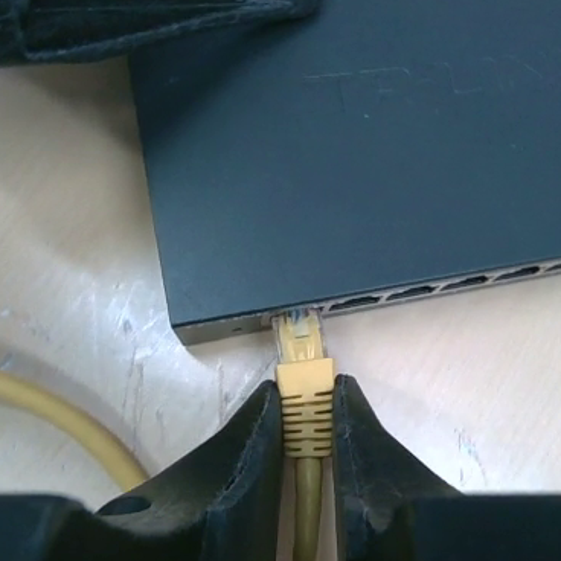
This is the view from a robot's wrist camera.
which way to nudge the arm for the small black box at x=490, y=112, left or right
right

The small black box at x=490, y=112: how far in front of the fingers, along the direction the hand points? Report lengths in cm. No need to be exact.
5 cm

